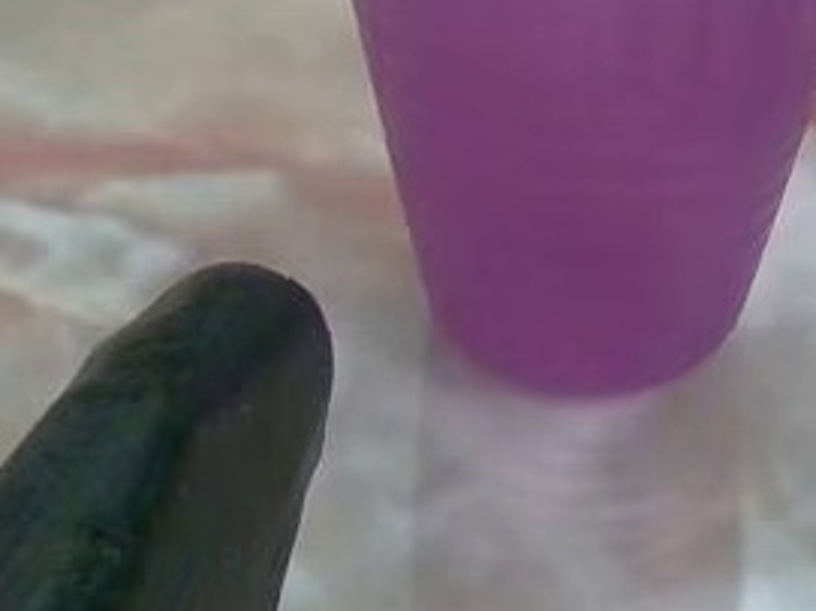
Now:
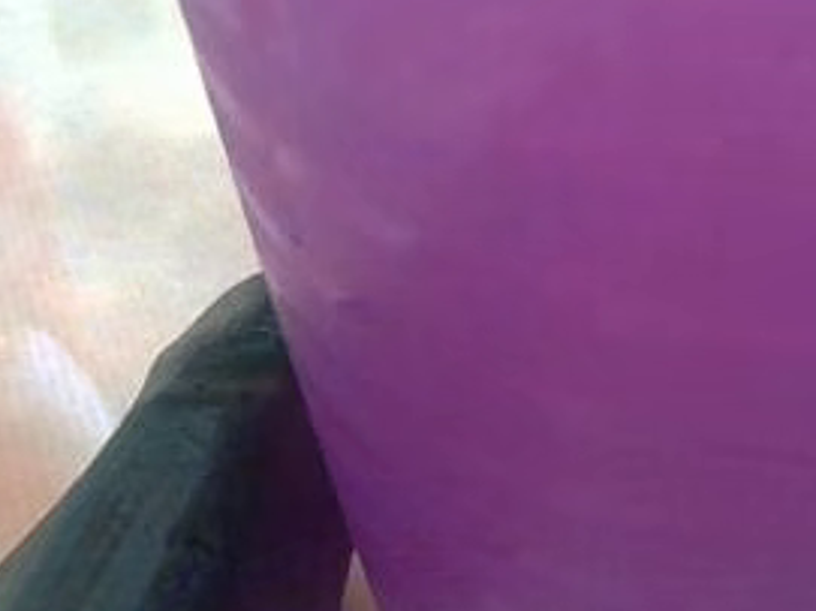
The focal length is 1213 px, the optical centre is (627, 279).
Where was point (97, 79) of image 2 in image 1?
[315, 7]
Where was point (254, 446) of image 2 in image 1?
on the gripper
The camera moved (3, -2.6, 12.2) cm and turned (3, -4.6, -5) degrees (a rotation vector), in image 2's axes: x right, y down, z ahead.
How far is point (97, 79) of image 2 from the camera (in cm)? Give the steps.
Match in image 1: (315, 7)
Lens distortion: small
With the camera's turn undone = (315, 7) rotated by (-3, 4.6, 5) degrees = (441, 56)
Disparity in x = 441 − 97 = 344 px
Pixels from centre = 441 − 627 = -186 px
Depth = (focal length × move right − pixels from centre × move ahead) / disparity = (1213 × 3 − (-186) × 12.2) / 344 = (3639 − (-2269.2)) / 344 = 5908.2 / 344 = 17.2 cm
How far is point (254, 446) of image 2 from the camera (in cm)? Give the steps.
Match in image 1: it moves with the camera, so can't triangulate
Depth ≈ 6.8 cm
